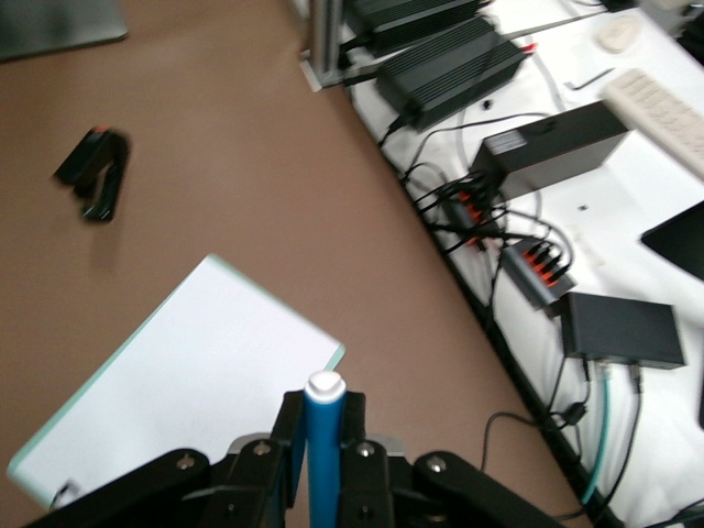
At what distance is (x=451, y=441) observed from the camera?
0.495m

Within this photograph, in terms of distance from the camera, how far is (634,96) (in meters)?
0.757

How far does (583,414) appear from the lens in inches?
20.08

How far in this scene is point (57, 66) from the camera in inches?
26.47

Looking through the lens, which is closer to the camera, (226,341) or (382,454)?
(382,454)

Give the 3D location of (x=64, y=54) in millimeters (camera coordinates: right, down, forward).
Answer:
(-471, -344, 685)

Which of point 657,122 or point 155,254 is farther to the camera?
point 657,122

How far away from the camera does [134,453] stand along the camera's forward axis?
45.4cm

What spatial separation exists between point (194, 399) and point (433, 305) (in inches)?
12.45

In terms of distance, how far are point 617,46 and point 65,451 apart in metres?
1.095

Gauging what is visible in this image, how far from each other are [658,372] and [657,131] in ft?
1.402

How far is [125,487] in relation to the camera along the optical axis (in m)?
0.101

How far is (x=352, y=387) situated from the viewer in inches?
20.06

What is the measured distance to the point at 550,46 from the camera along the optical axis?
0.813m

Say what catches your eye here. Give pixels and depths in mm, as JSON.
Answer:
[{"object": "blue marker", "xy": [325, 451], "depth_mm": 156}]

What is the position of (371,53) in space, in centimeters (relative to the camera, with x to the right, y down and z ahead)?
(2.9, -37.7, 75.0)

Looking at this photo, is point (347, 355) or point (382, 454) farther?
point (347, 355)

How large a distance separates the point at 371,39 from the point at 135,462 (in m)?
0.711
